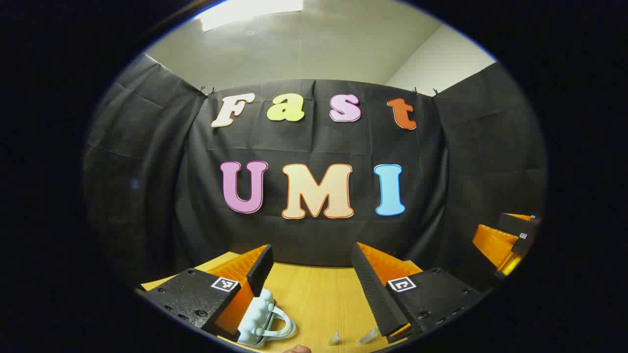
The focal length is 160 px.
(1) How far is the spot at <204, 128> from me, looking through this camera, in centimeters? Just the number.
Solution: 76.8
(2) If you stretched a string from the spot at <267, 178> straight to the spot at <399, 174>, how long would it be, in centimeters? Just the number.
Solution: 67.7
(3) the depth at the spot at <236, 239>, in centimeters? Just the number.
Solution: 74.4
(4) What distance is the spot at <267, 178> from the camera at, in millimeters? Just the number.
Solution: 758
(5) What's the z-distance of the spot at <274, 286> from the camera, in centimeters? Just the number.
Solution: 49.5
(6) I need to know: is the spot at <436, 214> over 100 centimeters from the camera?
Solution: no
